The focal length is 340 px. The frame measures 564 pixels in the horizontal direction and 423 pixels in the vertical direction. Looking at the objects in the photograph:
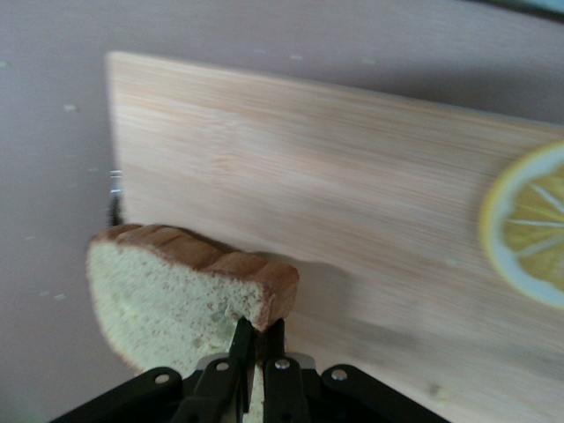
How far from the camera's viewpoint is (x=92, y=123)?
0.21 m

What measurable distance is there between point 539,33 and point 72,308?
0.36 metres

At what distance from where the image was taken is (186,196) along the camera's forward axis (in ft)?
0.58

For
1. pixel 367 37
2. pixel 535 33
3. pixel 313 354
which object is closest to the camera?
pixel 535 33

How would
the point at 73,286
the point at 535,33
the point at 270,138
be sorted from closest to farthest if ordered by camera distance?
the point at 535,33
the point at 270,138
the point at 73,286

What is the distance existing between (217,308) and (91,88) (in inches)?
5.83

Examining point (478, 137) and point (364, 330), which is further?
point (364, 330)

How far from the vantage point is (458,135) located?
11.8 centimetres

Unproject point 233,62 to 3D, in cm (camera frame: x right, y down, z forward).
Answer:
(-2.2, -6.7, 15.2)

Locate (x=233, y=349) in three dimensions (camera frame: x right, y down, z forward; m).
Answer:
(-0.020, 0.053, 0.131)

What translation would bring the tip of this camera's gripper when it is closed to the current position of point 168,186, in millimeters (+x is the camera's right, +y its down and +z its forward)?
(-51, -74, 18)

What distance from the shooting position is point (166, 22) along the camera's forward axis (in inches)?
6.29

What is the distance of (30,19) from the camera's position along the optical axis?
0.20m

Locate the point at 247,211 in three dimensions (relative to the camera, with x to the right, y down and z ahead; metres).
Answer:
(-0.018, -0.001, 0.165)

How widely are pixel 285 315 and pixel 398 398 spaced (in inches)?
2.59

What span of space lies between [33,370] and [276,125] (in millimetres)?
451

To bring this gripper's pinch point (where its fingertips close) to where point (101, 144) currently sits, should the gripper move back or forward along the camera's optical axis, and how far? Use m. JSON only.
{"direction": "forward", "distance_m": 0.045}

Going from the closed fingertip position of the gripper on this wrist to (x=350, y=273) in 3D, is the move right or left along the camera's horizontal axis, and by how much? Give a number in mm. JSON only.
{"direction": "right", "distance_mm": 40}

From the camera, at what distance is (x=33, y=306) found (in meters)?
0.34

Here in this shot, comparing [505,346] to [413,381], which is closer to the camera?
[505,346]

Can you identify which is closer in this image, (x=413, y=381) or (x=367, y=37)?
(x=367, y=37)

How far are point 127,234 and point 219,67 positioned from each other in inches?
3.81

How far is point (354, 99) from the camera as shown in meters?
0.13

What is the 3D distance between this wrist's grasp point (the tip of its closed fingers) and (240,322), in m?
0.02

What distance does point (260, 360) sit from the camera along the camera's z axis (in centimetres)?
14.2

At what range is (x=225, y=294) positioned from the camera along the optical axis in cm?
14.6

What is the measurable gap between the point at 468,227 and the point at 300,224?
0.221 feet
